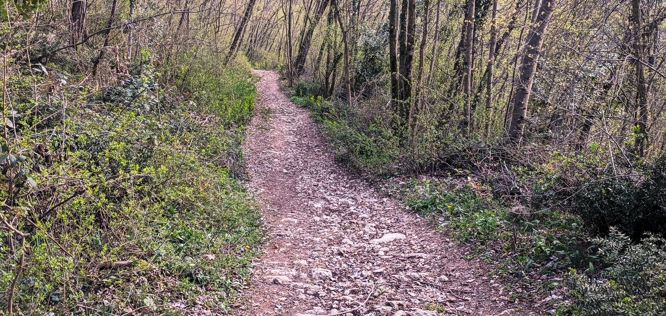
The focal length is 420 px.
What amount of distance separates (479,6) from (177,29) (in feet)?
24.3

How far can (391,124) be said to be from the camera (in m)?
10.3

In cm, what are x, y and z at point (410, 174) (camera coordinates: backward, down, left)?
(-880, 36, -163)

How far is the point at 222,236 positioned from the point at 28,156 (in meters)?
2.22

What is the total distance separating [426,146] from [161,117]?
503 cm

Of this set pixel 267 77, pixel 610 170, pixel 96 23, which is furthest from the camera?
pixel 267 77

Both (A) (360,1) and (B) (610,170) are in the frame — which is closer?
(B) (610,170)

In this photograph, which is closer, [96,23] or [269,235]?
[269,235]

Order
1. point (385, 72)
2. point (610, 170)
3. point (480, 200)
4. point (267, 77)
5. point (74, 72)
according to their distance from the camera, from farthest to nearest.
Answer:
point (267, 77), point (385, 72), point (74, 72), point (480, 200), point (610, 170)

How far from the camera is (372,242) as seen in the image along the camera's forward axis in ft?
20.3

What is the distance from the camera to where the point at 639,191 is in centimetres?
412

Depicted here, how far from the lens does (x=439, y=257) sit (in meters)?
5.48

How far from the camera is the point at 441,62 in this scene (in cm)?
1124

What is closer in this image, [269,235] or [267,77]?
[269,235]

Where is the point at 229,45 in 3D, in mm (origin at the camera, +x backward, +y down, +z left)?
(-16554, -4350, 3975)

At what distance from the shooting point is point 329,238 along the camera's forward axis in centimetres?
644

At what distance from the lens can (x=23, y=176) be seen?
144 inches

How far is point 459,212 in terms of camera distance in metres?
6.51

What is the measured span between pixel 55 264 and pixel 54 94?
3.13 m

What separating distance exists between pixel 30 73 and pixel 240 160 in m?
4.02

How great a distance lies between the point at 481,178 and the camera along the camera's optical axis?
287 inches

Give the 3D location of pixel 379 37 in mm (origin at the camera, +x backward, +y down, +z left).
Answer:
(-15839, -4551, -1789)

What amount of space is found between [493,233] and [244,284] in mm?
3225
